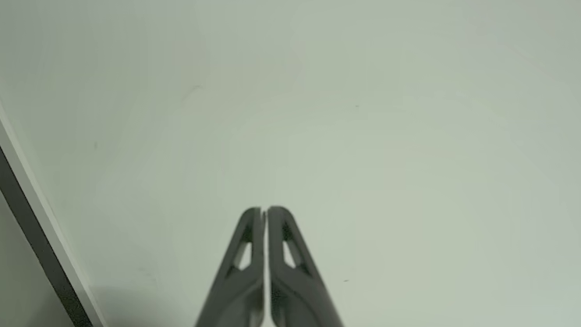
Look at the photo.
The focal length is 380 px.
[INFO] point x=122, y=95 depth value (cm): 56.9
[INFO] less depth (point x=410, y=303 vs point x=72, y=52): point x=72, y=52
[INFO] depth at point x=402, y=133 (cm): 62.0
